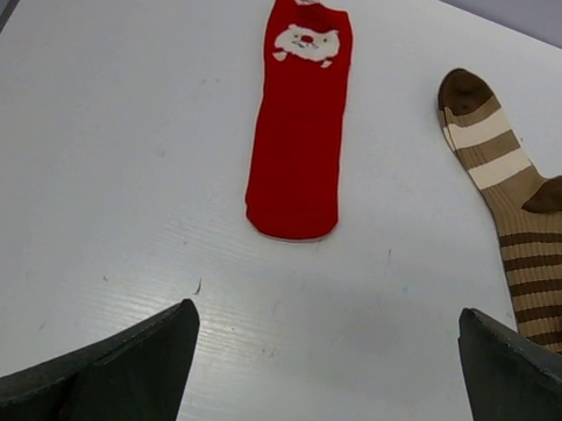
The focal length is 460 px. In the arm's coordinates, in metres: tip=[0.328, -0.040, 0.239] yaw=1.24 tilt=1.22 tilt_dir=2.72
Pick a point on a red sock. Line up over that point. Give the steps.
Red sock: pixel (293, 178)
Where the gripper would land: (262, 374)
Offset right in the picture ≈ 0.013 m
Offset up in the picture ≈ 0.168 m
Picture right, in the arm's axes = (cos(yaw), sin(yaw)) = (cos(1.24), sin(1.24)) = (0.325, 0.946)
Picture up, in the arm's axes = (-sin(yaw), cos(yaw)) = (-0.946, 0.325)
Move = offset right × picture right + offset up × picture up = 0.013 × (0.325, 0.946) + 0.168 × (-0.946, 0.325) = (-0.155, 0.067) m
New position = tip + move = (0.328, -0.040) + (-0.155, 0.067) = (0.173, 0.027) m
Distance to move = √((-0.155)² + 0.067²) = 0.169 m
Lined up before the move (within 0.02 m)? 0.169 ≥ 0.02, so no
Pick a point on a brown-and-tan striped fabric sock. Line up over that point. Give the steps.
Brown-and-tan striped fabric sock: pixel (528, 204)
Where the gripper would land: (262, 374)
Offset right in the picture ≈ 0.246 m
Offset up in the picture ≈ 0.172 m
Picture right, in the arm's axes = (cos(yaw), sin(yaw)) = (cos(1.24), sin(1.24)) = (0.325, 0.946)
Picture up, in the arm's axes = (-sin(yaw), cos(yaw)) = (-0.946, 0.325)
Move = offset right × picture right + offset up × picture up = 0.246 × (0.325, 0.946) + 0.172 × (-0.946, 0.325) = (-0.083, 0.289) m
New position = tip + move = (0.328, -0.040) + (-0.083, 0.289) = (0.245, 0.249) m
Distance to move = √((-0.083)² + 0.289²) = 0.301 m
Lined up before the move (within 0.02 m)? 0.301 ≥ 0.02, so no
